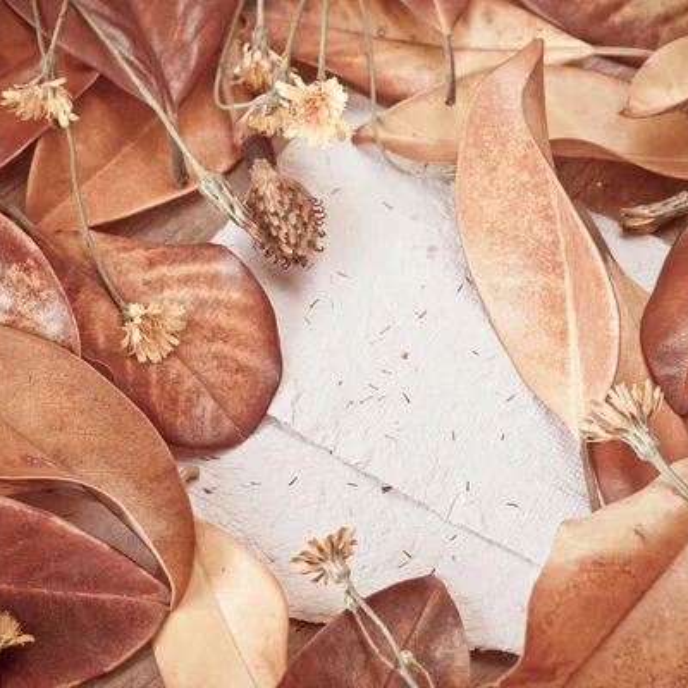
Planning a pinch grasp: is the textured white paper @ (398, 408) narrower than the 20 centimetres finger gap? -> Yes.
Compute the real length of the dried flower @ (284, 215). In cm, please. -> 3.2 centimetres.
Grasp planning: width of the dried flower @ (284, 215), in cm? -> 2.0 centimetres.
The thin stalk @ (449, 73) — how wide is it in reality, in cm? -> 0.3 centimetres.
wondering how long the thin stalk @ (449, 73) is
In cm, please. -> 2.0 centimetres.
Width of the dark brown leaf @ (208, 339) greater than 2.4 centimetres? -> Yes.
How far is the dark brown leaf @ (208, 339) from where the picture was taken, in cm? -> 46.5 centimetres.
